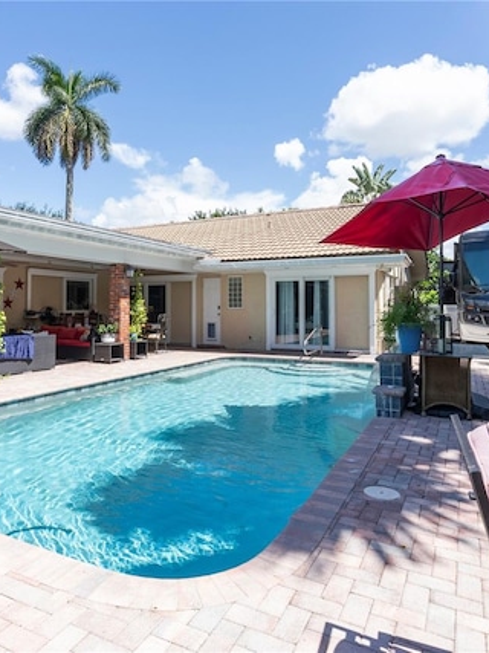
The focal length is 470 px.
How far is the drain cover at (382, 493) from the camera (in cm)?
393.8
